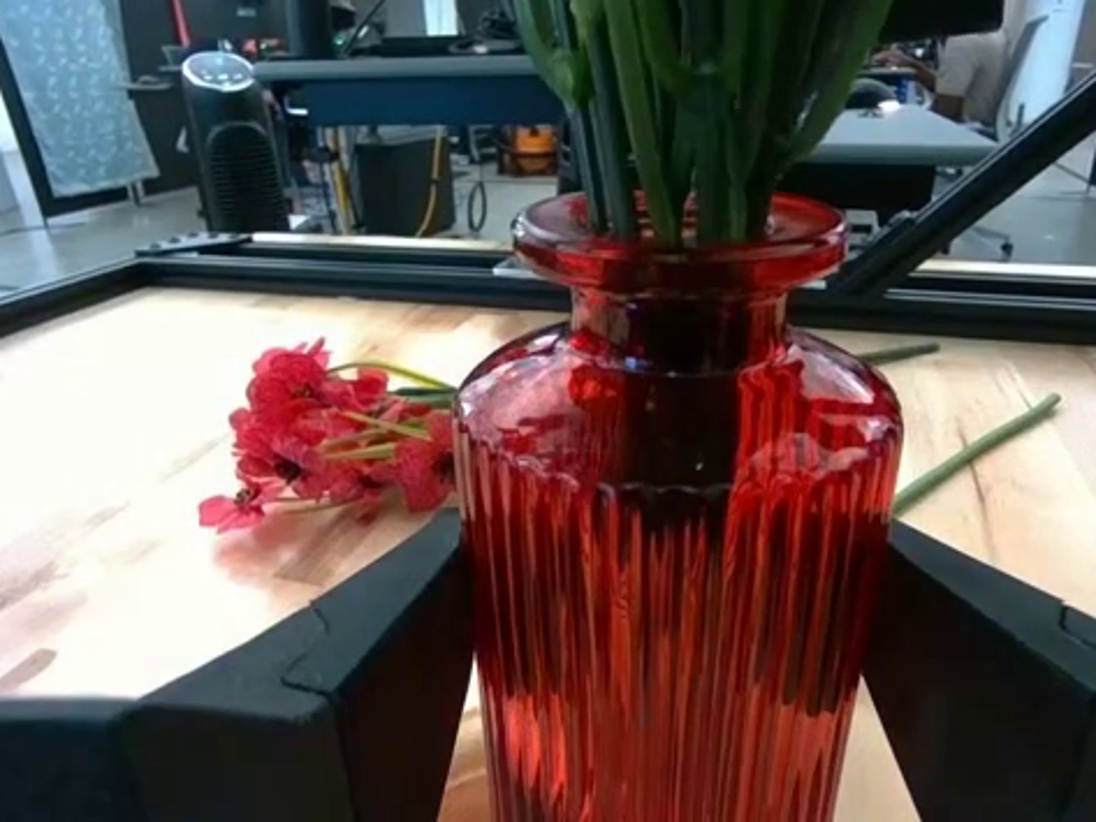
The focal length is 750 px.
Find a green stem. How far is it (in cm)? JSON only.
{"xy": [1039, 413], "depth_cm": 32.7}
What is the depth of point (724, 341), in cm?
7.8
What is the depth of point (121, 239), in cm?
428.1
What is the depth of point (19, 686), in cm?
19.7
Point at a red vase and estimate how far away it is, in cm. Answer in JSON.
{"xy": [677, 441], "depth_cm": 7.6}
